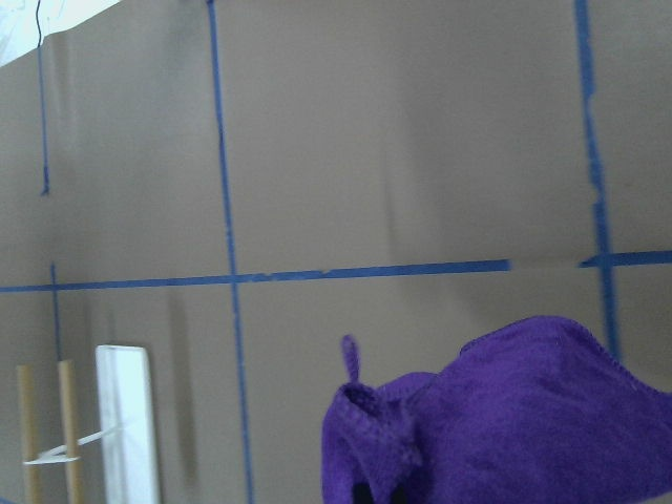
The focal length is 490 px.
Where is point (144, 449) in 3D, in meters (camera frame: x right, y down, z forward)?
(-0.271, 0.280, 0.681)

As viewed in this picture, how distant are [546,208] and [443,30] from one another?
7.37 inches

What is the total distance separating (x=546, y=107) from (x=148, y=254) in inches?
20.69

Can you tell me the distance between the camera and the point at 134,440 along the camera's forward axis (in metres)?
0.69

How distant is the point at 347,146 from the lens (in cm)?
49.9

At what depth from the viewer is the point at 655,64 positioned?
0.36 metres

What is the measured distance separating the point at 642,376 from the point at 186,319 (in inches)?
19.85

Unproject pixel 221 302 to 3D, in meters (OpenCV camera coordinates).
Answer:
(-0.144, 0.065, 0.600)

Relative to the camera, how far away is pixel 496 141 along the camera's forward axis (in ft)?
1.38

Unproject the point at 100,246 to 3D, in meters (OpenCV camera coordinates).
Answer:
(-0.356, -0.006, 0.729)

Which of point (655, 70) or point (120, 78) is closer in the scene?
point (655, 70)

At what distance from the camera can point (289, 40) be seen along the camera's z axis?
535 mm

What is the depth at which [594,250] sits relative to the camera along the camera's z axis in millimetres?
382

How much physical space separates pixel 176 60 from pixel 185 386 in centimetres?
42.6

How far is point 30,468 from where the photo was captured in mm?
611

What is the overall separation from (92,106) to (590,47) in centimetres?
66.9

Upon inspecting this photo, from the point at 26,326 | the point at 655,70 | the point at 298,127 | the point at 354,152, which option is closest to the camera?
the point at 655,70

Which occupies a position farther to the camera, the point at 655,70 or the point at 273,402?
the point at 273,402

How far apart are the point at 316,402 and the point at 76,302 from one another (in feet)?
1.53

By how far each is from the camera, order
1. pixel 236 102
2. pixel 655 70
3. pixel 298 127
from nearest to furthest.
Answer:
pixel 655 70
pixel 298 127
pixel 236 102

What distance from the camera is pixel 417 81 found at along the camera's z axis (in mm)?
458

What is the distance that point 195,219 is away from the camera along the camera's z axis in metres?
0.62
